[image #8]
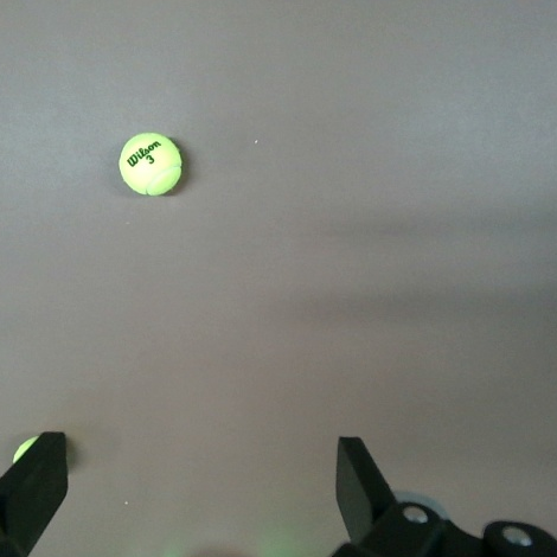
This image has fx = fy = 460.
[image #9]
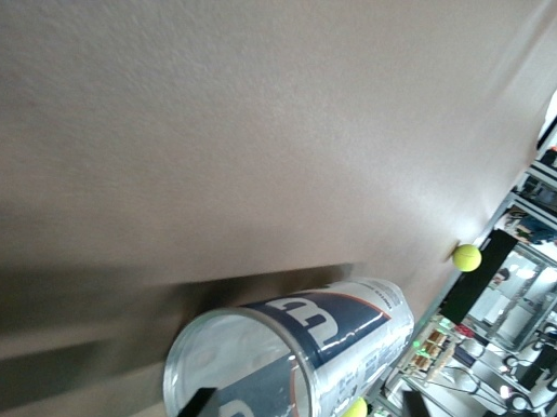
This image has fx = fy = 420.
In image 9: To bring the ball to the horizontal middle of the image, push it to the left.
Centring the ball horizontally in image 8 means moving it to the right.
